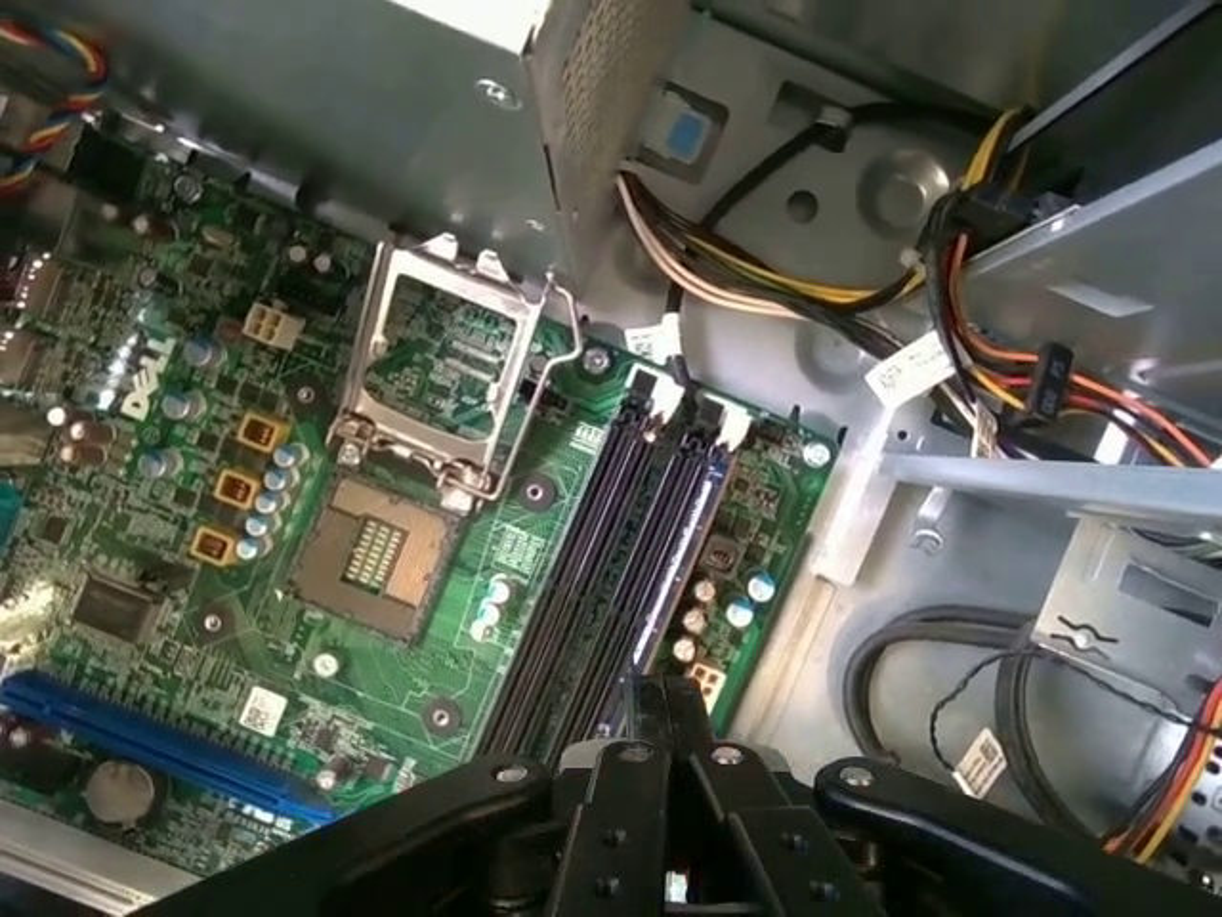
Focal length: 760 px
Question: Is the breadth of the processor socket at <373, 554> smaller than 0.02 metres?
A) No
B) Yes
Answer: A

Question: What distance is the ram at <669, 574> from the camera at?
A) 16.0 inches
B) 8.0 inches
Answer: B

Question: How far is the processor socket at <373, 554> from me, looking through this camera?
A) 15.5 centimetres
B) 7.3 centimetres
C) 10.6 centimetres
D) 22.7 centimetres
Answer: D

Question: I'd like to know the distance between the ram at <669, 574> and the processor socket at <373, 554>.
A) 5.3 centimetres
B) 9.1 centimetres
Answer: B

